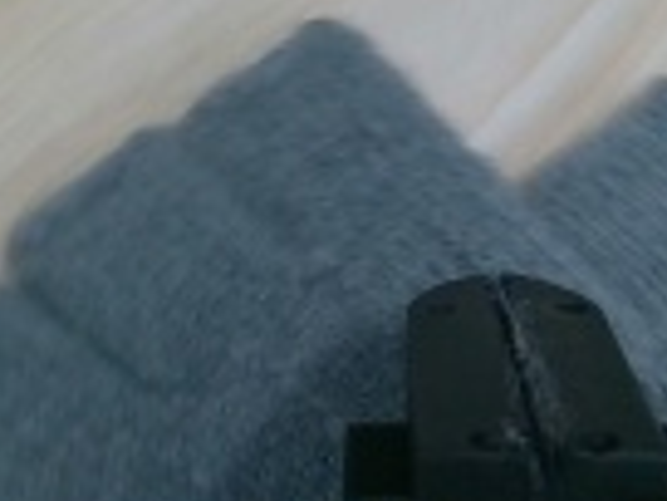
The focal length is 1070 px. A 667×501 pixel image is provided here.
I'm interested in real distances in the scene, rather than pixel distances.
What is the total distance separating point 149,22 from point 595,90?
58 millimetres

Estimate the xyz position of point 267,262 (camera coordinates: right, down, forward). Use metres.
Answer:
(-0.006, 0.001, 0.107)

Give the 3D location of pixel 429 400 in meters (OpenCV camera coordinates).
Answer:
(0.008, 0.012, 0.083)

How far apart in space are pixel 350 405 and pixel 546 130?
0.049m

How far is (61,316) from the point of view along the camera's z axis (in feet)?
0.343

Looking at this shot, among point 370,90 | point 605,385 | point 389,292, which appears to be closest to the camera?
point 605,385

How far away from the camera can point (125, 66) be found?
0.137m

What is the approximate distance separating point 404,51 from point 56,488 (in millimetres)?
71

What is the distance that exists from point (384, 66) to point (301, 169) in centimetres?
2.8

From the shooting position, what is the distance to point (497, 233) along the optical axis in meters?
0.109

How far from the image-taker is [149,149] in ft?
0.406

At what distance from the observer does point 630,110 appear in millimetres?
131

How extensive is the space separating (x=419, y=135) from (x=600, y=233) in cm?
2.4

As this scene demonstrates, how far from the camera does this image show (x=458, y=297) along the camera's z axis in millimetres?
98

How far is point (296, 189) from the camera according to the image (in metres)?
0.112

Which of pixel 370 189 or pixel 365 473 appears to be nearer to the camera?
pixel 365 473

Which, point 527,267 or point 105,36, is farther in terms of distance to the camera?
point 105,36

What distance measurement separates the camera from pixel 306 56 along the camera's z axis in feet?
0.449

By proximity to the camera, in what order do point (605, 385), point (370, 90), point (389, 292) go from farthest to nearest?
point (370, 90), point (389, 292), point (605, 385)

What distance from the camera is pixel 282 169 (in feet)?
0.373

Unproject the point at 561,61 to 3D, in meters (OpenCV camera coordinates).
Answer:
(0.029, -0.024, 0.136)

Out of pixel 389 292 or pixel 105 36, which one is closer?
pixel 389 292

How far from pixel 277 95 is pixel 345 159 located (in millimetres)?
15
